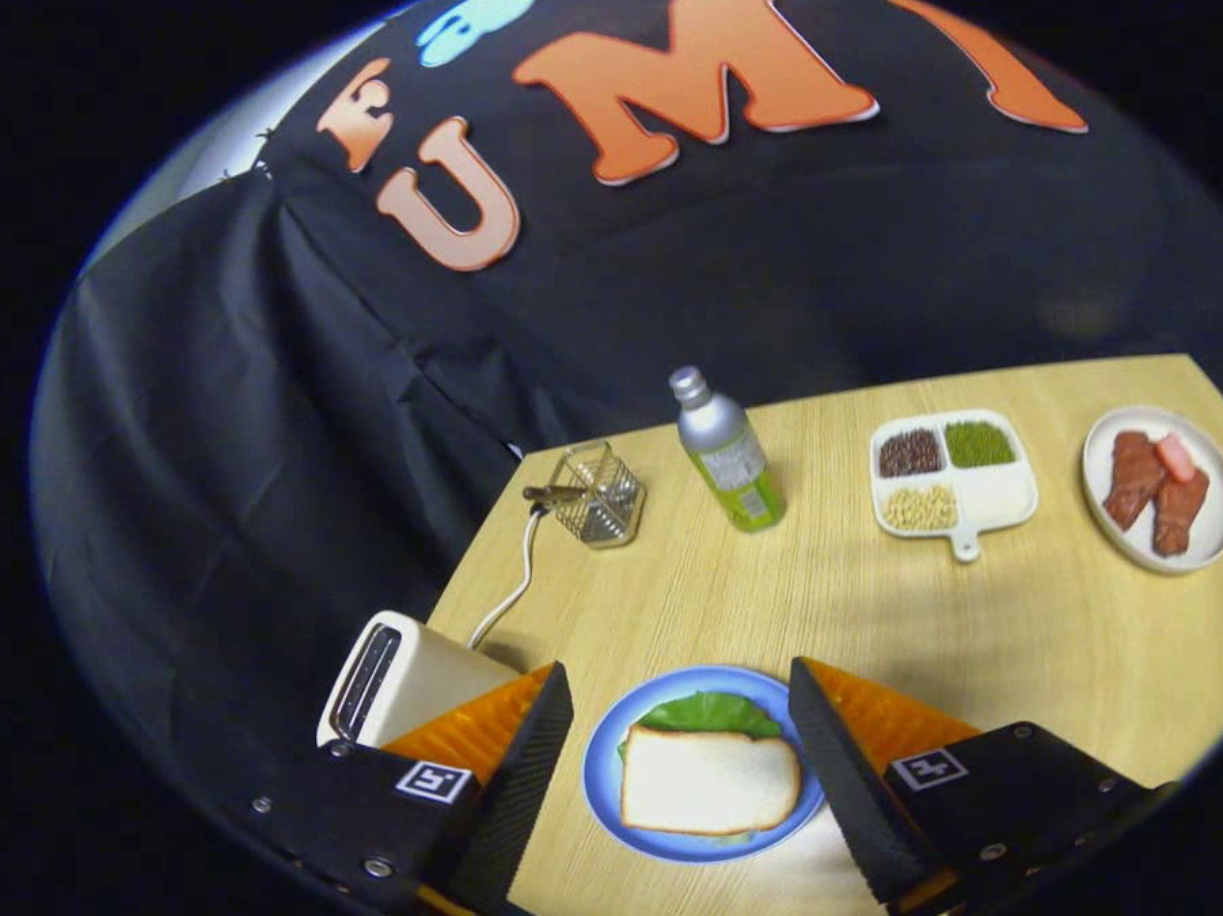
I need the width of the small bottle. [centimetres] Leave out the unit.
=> 5.9
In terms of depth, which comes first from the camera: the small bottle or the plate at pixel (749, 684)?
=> plate
